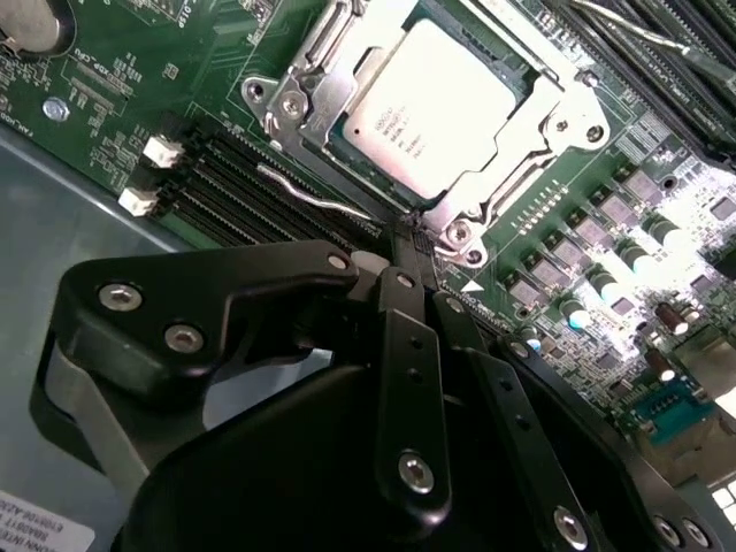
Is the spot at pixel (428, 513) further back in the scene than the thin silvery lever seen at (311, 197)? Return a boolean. False
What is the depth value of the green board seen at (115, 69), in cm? Approximately 14.6cm
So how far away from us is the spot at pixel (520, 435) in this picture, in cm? Approximately 8.0cm
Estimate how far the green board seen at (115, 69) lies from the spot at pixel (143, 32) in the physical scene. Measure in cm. Approximately 1.6cm
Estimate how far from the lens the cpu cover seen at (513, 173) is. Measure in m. Approximately 0.148m
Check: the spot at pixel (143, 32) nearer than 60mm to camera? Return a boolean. False
